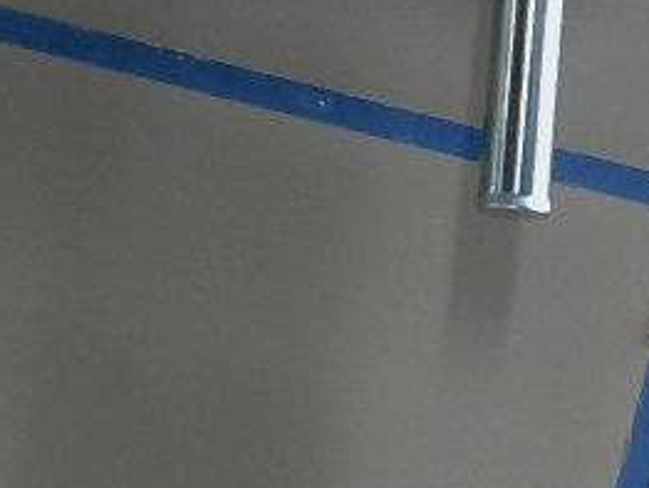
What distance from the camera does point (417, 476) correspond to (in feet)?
1.124

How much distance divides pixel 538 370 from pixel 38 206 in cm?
15.5

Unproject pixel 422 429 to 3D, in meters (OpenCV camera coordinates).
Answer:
(0.029, 0.056, 0.342)

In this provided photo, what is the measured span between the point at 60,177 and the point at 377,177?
0.303 feet

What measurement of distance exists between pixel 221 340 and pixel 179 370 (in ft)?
0.050

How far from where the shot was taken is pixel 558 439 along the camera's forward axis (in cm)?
33.7

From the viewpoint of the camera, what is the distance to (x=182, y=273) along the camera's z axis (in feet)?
1.149

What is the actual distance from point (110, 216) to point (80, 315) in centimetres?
3.1

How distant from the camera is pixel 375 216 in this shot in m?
0.343

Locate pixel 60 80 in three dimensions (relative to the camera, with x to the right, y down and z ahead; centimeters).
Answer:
(-7.5, -4.7, 35.4)

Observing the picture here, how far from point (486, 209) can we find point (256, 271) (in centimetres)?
8.9

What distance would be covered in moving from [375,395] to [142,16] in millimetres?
130

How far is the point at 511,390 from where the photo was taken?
1.112 feet

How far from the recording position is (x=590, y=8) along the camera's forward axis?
0.335m

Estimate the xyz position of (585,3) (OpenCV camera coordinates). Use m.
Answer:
(0.077, -0.071, 0.335)

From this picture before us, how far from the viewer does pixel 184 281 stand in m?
0.350

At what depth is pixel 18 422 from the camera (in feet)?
1.170

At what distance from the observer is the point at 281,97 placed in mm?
346
